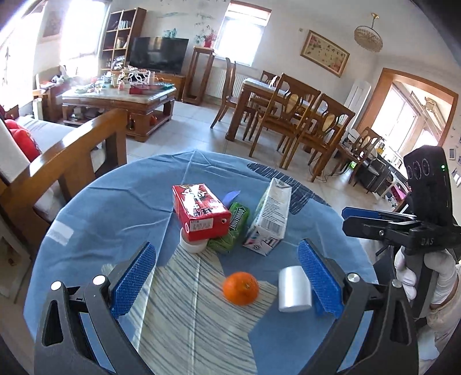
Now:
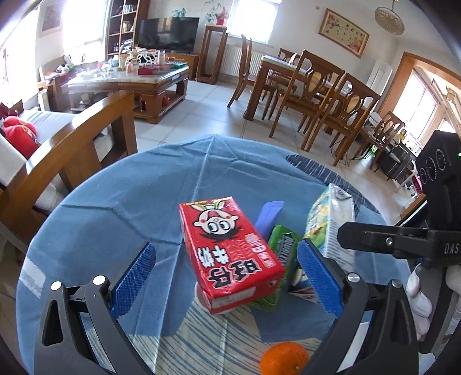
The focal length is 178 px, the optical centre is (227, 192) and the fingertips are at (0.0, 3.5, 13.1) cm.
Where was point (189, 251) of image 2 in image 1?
[177, 209]
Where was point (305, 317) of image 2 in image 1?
[256, 265]
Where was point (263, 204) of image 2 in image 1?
[227, 192]
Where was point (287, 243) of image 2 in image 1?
[240, 212]
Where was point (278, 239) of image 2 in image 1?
[234, 210]
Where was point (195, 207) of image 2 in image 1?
[183, 187]
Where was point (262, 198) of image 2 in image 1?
[227, 189]
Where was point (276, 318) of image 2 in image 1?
[234, 262]
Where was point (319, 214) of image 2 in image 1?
[264, 197]
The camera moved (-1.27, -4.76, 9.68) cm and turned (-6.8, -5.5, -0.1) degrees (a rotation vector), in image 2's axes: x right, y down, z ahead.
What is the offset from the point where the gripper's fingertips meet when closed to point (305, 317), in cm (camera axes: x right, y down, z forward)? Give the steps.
In image 1: (256, 265)
Lens distortion: too large to triangulate
Estimated depth ≈ 12.3 cm
Right of the camera ≈ 7.3 cm
Down from the camera ≈ 11.6 cm
Offset = (right, down, depth) - fingertips = (7.3, 11.6, 12.3) - (0.0, 3.5, 13.1) = (7.3, 8.1, -0.8) cm
Between the fingers? no
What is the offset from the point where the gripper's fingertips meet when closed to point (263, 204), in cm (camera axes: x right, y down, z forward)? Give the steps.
In image 1: (227, 192)
Lens distortion: small
With the camera's turn undone = (227, 192) rotated by (6.8, 5.5, 0.1) degrees = (244, 171)
Parallax in y = 171 - 204 = -33 px
Pixels from centre = 171 - 192 = -21 px
Depth = (focal length · move down - pixels from centre · move ahead) / parallax = (178 · (-4.76) - (-21) · 9.68) / (-33) = (-847.28 - (-203.28)) / (-33) = -644 / (-33) = 19.5 cm
Right of the camera = (x - centre x) · depth / focal length = (263 - 227) · 19.5 / 178 = 3.9 cm
Down from the camera = (y - centre y) · depth / focal length = (204 - 192) · 19.5 / 178 = 1.3 cm
Offset = (right, down, depth) - fingertips = (3.9, 1.3, 19.5) - (0.0, 3.5, 13.1) = (3.9, -2.2, 6.4) cm
Between the fingers? no
